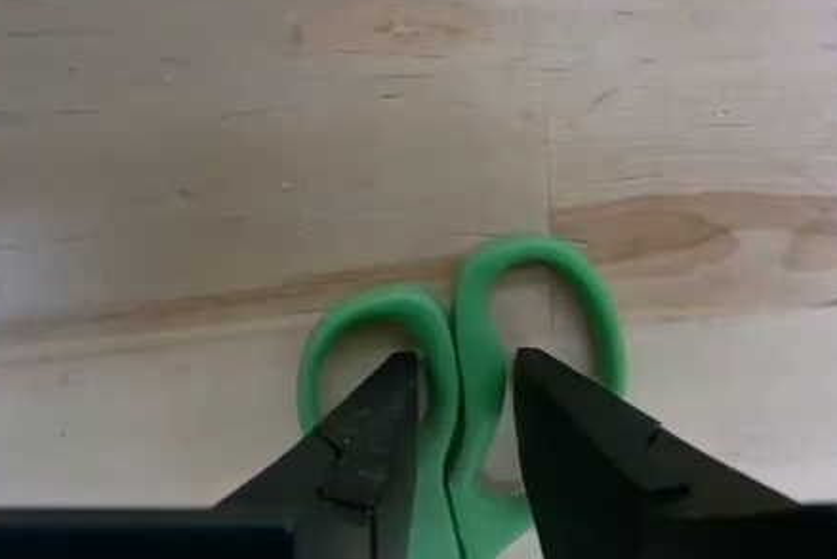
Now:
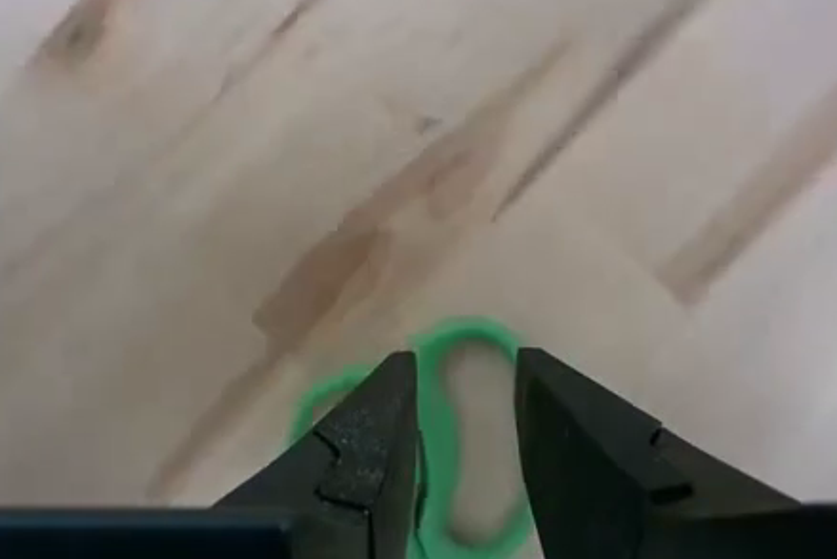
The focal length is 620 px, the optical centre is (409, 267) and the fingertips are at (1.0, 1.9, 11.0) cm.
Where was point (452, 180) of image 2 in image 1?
[832, 241]
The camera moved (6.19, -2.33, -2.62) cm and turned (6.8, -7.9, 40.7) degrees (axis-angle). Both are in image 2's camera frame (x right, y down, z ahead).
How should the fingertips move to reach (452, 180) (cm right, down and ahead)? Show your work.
Same point in image 1: (832, 241)
Lens distortion: small
Without the rotation = (832, 241) rotated by (-6.8, 7.9, -40.7) degrees = (842, -11)
Shift in x = 842 − 452 = 390 px
Pixels from centre = 842 − 409 = 433 px
Depth = (focal length × move right − pixels from centre × move ahead) ÷ shift = (620 × 6.19 − 433 × (-2.62)) ÷ 390 = (3837.8 − (-1134.46)) ÷ 390 = 4972.26 ÷ 390 = 12.7 cm
Right of the camera = (x − centre x) × depth ÷ focal length = (452 − 409) × 12.7 ÷ 620 = 0.9 cm
Down from the camera = (y − centre y) × depth ÷ focal length = (180 − 267) × 12.7 ÷ 620 = -1.8 cm
From the fingertips = (right, down, depth) − fingertips = (0.9, -1.8, 12.7) − (1.0, 1.9, 11.0) = (-0.1, -3.7, 1.7) cm
Between the fingers? no
